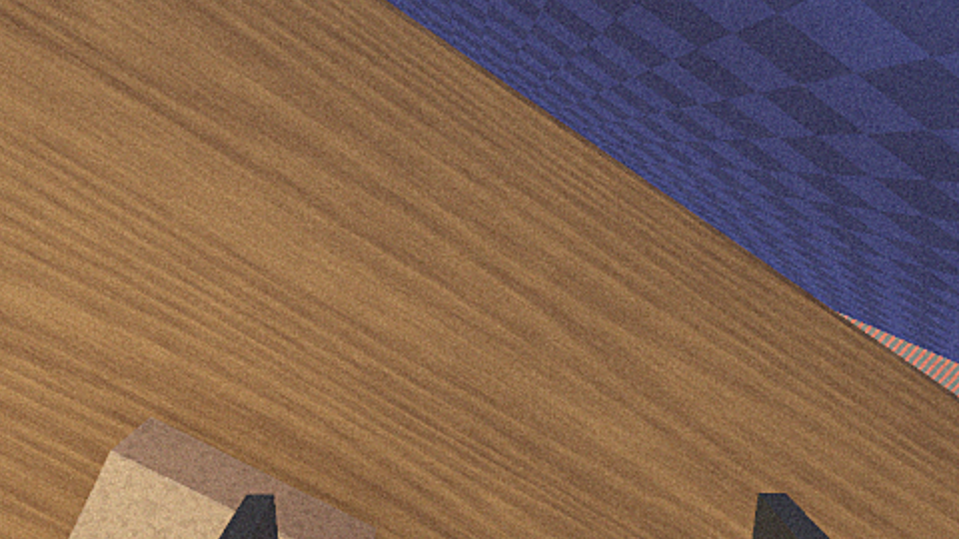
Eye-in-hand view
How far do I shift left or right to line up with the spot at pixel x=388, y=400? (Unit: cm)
My estimate is 3.6 centimeters to the left.
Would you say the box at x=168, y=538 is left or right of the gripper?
Looks like left.
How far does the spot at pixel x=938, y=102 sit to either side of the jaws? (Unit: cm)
20.4 centimeters to the right, more or less.
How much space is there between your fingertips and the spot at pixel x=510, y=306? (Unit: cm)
Close to 10.0 centimeters.
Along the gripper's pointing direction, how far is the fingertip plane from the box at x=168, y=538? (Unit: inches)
2.8 inches.
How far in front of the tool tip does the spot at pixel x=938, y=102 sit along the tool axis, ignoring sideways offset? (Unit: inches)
It's 7.2 inches.
